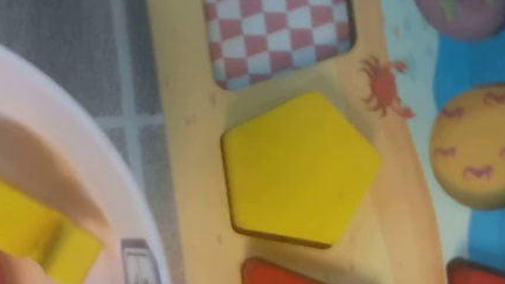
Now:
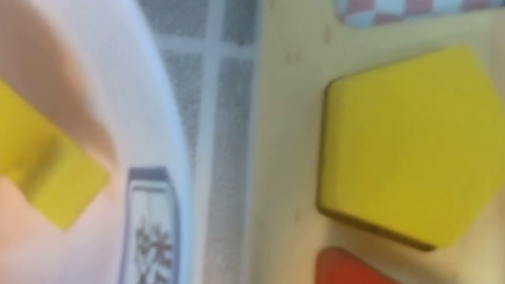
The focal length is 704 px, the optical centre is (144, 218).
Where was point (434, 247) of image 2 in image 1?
[328, 244]
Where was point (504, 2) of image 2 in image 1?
[348, 48]
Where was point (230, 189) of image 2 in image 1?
[165, 227]
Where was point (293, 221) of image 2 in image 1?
[217, 243]
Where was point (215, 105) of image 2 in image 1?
[141, 165]
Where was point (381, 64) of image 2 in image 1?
[260, 113]
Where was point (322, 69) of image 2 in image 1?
[216, 124]
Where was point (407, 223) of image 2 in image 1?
[301, 230]
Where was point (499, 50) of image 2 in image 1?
[350, 85]
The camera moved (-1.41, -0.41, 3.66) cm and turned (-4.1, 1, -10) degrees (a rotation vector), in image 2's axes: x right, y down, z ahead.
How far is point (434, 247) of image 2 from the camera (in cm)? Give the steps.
In image 1: (328, 244)
Lens distortion: small
Corrected for the turn = (328, 244) rotated by (4.1, -1, 10) degrees = (312, 224)
Shift in x = 312 - 434 = -122 px
Pixels from centre = 312 - 144 = 168 px
Depth = (focal length × move right - pixels from centre × move ahead) / shift = (704 × (-1.41) - 168 × 3.66) / (-122) = (-992.64 - 614.88) / (-122) = -1607.52 / (-122) = 13.2 cm
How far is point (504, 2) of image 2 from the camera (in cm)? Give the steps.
In image 1: (348, 48)
Lens distortion: small
Corrected for the turn = (348, 48) rotated by (4.1, -1, 10) degrees = (369, 33)
Shift in x = 369 - 504 = -135 px
Pixels from centre = 369 - 144 = 225 px
Depth = (focal length × move right - pixels from centre × move ahead) / shift = (704 × (-1.41) - 225 × 3.66) / (-135) = (-992.64 - 823.5) / (-135) = -1816.14 / (-135) = 13.5 cm
